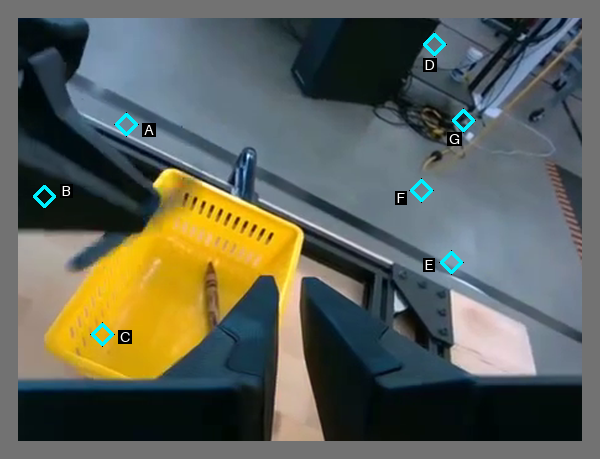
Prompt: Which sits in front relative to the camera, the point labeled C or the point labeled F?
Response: The point labeled C

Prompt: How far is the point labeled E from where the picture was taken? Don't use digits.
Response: One hundred eighty-seven centimetres

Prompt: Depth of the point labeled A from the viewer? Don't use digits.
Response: One hundred fifty-six centimetres

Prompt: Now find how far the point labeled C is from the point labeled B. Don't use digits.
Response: Thirteen centimetres

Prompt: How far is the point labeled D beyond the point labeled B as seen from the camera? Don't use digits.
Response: Two hundred ninety-nine centimetres

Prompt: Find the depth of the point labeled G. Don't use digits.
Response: Two hundred eighty-two centimetres

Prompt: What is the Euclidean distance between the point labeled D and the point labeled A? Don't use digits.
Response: Two hundred fifty-one centimetres

